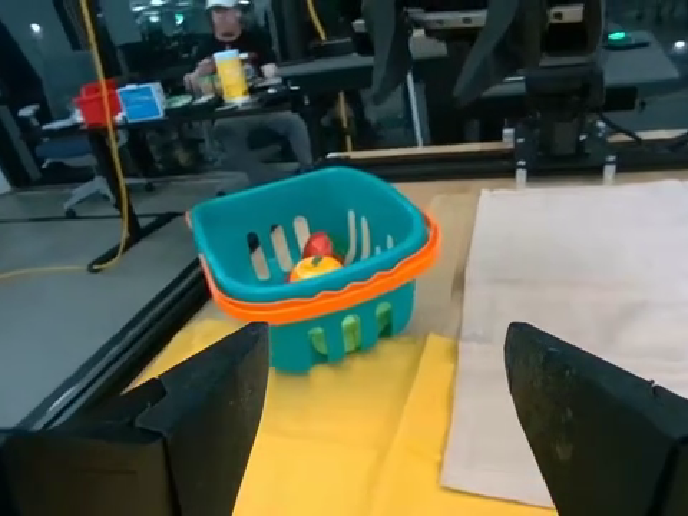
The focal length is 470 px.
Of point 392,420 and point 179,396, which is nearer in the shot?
point 179,396

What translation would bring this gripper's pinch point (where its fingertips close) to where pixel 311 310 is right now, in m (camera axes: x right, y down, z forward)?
(-0.031, 0.012, 0.181)

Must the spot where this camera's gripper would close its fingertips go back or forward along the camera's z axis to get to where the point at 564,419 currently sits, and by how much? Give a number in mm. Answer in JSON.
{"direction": "back", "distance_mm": 30}

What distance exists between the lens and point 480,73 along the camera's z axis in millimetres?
291

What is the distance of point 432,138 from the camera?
98.9cm

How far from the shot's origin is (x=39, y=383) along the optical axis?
1777mm

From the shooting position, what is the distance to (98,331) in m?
2.040

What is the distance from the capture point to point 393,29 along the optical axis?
0.331 m

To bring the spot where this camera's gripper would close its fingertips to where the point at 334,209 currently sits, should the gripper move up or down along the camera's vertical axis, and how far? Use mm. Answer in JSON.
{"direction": "up", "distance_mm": 70}

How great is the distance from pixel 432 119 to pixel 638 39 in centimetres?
54.3

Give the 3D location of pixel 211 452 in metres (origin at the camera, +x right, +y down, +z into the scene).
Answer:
(-0.021, 0.031, 0.073)

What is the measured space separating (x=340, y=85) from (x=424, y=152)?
362 millimetres

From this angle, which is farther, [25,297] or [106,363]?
[25,297]

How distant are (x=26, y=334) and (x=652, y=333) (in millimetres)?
2476

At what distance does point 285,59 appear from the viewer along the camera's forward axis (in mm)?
1151

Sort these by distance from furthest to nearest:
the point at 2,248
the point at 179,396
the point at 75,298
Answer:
the point at 2,248 > the point at 75,298 > the point at 179,396

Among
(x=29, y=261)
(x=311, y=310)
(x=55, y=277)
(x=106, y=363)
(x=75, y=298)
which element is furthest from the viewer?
(x=29, y=261)

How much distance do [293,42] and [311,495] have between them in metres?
1.098

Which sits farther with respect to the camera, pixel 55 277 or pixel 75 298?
pixel 55 277

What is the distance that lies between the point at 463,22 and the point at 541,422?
32.1cm

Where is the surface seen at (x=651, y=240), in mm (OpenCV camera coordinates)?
(294, -17, 437)

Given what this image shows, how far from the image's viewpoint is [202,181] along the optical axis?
12.402 ft

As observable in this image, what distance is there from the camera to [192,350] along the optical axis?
15.74 inches

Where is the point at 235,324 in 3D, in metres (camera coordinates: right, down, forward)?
(-0.098, 0.061, 0.422)

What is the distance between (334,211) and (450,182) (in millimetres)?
243

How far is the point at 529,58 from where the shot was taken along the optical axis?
0.311 metres

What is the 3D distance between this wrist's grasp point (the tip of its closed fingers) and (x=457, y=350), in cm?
25.1
